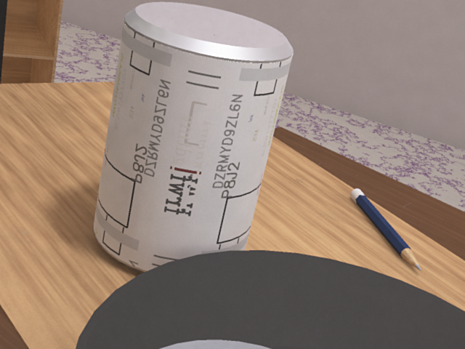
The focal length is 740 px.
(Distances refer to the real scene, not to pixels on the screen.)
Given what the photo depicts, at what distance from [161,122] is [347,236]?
153 mm

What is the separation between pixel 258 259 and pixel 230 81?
7.8 centimetres

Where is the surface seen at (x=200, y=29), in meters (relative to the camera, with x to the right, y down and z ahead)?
(-0.013, -0.060, 0.304)

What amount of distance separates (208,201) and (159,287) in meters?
0.047

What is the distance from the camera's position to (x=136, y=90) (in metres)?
0.303

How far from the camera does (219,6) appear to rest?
3.842m

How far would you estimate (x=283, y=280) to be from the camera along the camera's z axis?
0.317 metres

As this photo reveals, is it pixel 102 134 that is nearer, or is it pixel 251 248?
pixel 251 248

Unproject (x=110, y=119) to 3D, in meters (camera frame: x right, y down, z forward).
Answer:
(-0.053, -0.024, 0.325)

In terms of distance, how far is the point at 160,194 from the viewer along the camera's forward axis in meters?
0.312

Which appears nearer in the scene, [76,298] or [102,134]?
[76,298]

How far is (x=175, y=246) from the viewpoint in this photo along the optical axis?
32.1cm

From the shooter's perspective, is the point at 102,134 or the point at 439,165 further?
the point at 439,165

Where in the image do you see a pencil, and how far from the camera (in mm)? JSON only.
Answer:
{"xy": [384, 227], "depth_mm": 416}

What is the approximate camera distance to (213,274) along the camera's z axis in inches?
12.01

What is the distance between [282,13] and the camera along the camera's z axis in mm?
3727

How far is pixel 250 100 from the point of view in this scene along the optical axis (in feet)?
0.986

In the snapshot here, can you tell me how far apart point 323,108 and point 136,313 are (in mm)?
3519
